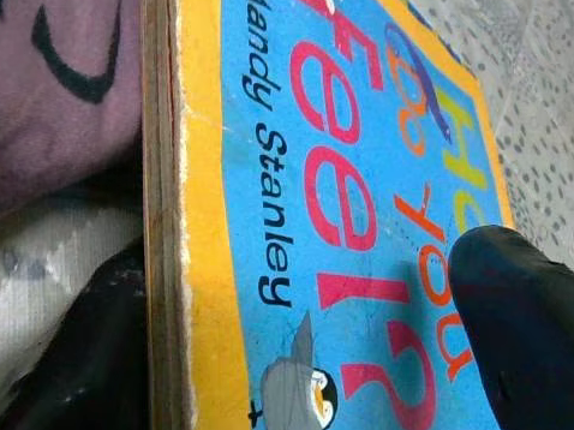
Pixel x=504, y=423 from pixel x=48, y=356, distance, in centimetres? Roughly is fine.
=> About 7 centimetres
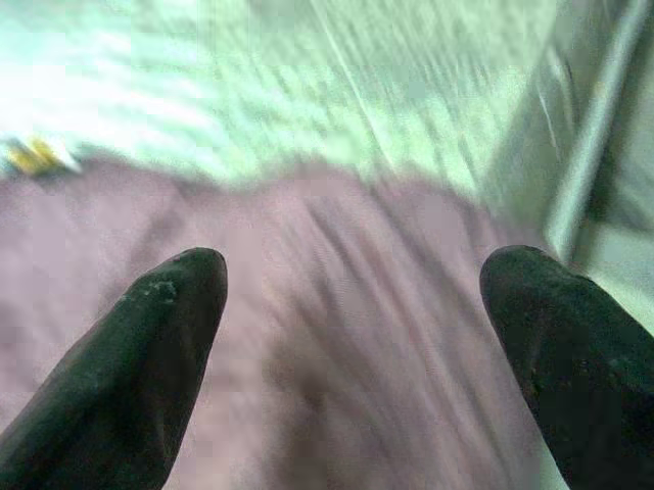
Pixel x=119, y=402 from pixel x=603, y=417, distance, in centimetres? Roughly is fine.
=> About 7 centimetres
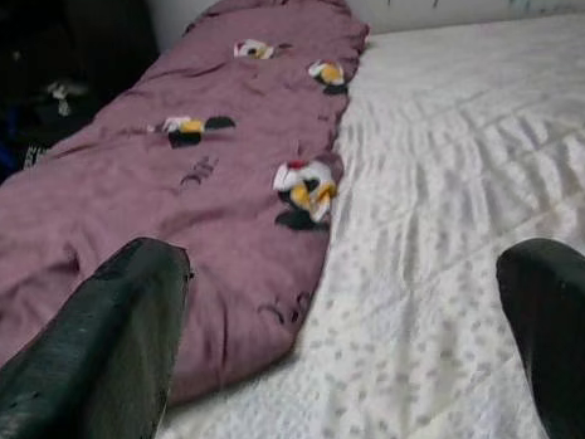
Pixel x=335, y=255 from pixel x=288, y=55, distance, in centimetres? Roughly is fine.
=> About 76 centimetres
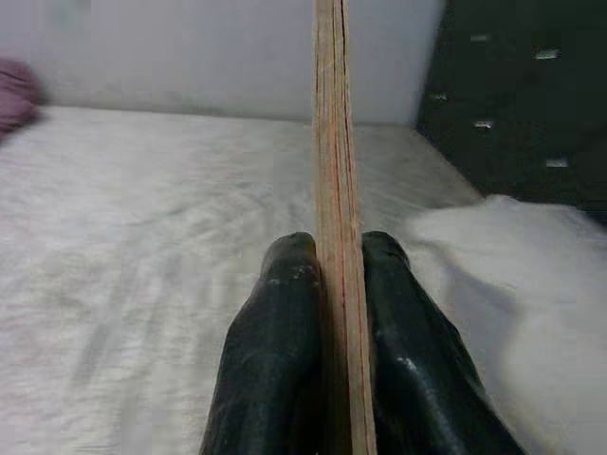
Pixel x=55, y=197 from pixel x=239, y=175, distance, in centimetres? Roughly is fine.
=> About 40 centimetres
